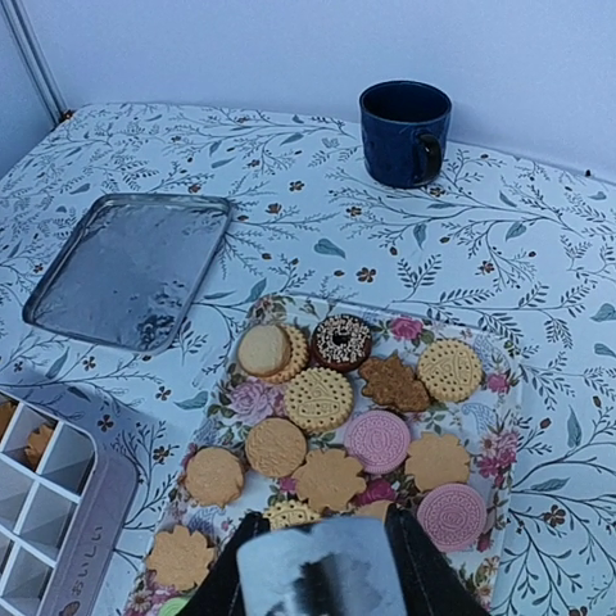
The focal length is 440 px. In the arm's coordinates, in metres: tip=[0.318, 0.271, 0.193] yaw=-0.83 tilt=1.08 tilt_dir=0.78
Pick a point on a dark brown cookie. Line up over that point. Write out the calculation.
Dark brown cookie: pixel (393, 385)
Spot straight below the gripper: (328, 529)
Error right in the image ≈ 0.034 m
Error up in the image ≈ 0.118 m
Image right, in the arm's axes = (cos(yaw), sin(yaw)) = (cos(-0.83), sin(-0.83)) = (0.675, -0.738)
Image up, in the arm's axes = (-sin(yaw), cos(yaw)) = (0.738, 0.675)
Move = error right · image right + error up · image up = 0.034 · (0.675, -0.738) + 0.118 · (0.738, 0.675) = (0.110, 0.055) m
Goal = tip + move = (0.318, 0.271) + (0.110, 0.055) = (0.428, 0.326) m
Length of the move = √(0.110² + 0.055²) = 0.123 m
Already lined up (within 0.02 m)? 0.123 ≥ 0.02, so no
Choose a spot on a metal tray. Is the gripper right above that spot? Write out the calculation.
Metal tray: pixel (119, 285)
Spot straight below the gripper: (328, 529)
Error right in the image ≈ -0.207 m
Error up in the image ≈ 0.235 m
Image right, in the arm's axes = (cos(yaw), sin(yaw)) = (cos(-0.83), sin(-0.83)) = (0.675, -0.738)
Image up, in the arm's axes = (-sin(yaw), cos(yaw)) = (0.738, 0.675)
Move = error right · image right + error up · image up = -0.207 · (0.675, -0.738) + 0.235 · (0.738, 0.675) = (0.034, 0.311) m
Goal = tip + move = (0.318, 0.271) + (0.034, 0.311) = (0.352, 0.582) m
Length of the move = √(0.034² + 0.311²) = 0.313 m
Lined up (within 0.02 m)? 0.313 ≥ 0.02, so no
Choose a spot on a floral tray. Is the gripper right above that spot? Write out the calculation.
Floral tray: pixel (484, 420)
Spot straight below the gripper: (328, 529)
Error right in the image ≈ 0.097 m
Error up in the image ≈ 0.090 m
Image right, in the arm's axes = (cos(yaw), sin(yaw)) = (cos(-0.83), sin(-0.83)) = (0.675, -0.738)
Image up, in the arm's axes = (-sin(yaw), cos(yaw)) = (0.738, 0.675)
Move = error right · image right + error up · image up = 0.097 · (0.675, -0.738) + 0.090 · (0.738, 0.675) = (0.132, -0.011) m
Goal = tip + move = (0.318, 0.271) + (0.132, -0.011) = (0.450, 0.260) m
Length of the move = √(0.132² + (-0.011)²) = 0.132 m
Lined up (within 0.02 m)? 0.132 ≥ 0.02, so no
